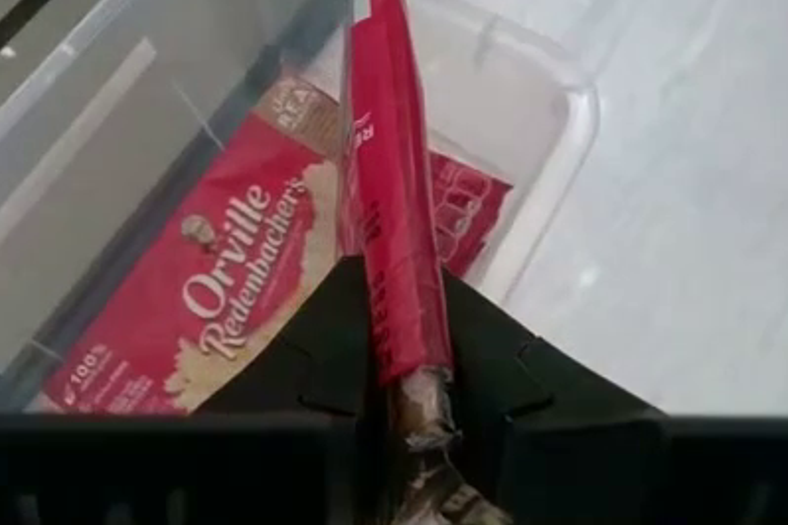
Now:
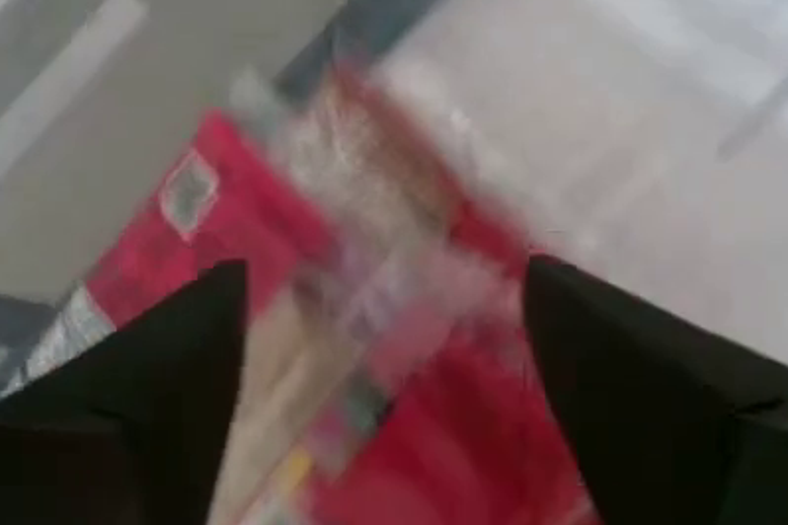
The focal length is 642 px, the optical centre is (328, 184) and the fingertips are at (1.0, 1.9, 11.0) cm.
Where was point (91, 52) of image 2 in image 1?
[126, 79]
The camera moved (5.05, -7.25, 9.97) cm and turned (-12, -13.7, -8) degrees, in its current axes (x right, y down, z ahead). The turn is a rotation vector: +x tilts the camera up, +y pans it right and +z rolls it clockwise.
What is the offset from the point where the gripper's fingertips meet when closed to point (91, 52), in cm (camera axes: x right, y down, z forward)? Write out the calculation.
Match in image 1: (126, 79)
Lens distortion: small
With the camera's turn undone = (126, 79) rotated by (12, 13.7, 8) degrees = (305, -76)
Shift in x = 305 − 91 = 214 px
Pixels from centre = 305 − 328 = -23 px
Depth = (focal length × move right − pixels from centre × move ahead) / shift = (642 × 5.05 − (-23) × 9.97) / 214 = (3242.1 − (-229.31)) / 214 = 3471.41 / 214 = 16.2 cm
Right of the camera = (x − centre x) × depth / focal length = (91 − 328) × 16.2 / 642 = -6.0 cm
Down from the camera = (y − centre y) × depth / focal length = (52 − 184) × 16.2 / 642 = -3.3 cm
Offset = (right, down, depth) − fingertips = (-6.0, -3.3, 16.2) − (1.0, 1.9, 11.0) = (-7.0, -5.2, 5.2) cm
Would closing now pinch that exact spot? no
